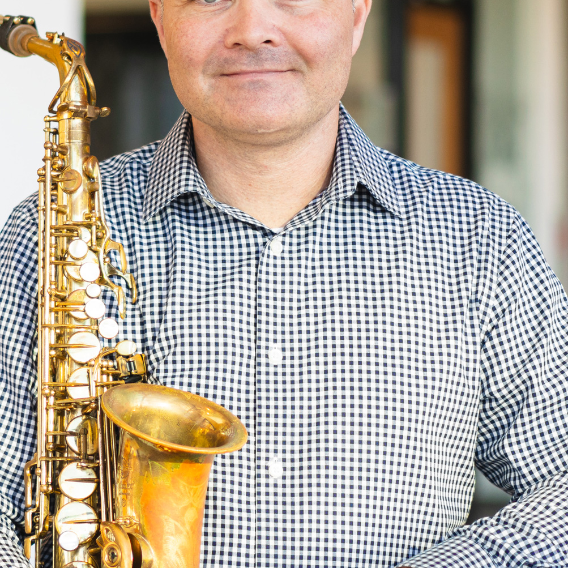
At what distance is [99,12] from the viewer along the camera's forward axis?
4979mm

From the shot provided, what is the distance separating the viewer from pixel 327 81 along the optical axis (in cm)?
166

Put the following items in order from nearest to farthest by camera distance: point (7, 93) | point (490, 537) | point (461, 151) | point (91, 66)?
1. point (490, 537)
2. point (7, 93)
3. point (91, 66)
4. point (461, 151)

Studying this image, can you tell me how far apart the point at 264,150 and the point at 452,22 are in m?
5.47

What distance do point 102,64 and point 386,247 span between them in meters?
3.55

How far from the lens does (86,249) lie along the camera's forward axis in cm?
165

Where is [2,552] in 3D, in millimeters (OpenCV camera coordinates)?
(-285, 272, 1511)

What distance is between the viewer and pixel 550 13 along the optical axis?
7.71 meters

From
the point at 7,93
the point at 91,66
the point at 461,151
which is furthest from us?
the point at 461,151

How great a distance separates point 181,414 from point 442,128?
18.0 ft

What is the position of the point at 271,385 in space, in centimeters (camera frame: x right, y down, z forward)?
(-1, 11, 167)

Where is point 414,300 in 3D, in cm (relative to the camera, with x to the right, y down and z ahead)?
(15, 2, 171)

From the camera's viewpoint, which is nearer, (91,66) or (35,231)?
(35,231)

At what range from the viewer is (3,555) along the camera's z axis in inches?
59.4

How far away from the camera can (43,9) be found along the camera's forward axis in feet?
14.3

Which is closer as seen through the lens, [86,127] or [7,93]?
[86,127]

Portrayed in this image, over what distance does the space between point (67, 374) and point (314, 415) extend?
0.90ft

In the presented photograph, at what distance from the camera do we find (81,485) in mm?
1631

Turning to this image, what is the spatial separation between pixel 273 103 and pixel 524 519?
0.52 metres

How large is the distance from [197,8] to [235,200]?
9.0 inches

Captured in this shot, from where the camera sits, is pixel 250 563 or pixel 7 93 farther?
pixel 7 93

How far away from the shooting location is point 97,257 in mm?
1659

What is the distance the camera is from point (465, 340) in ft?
5.59
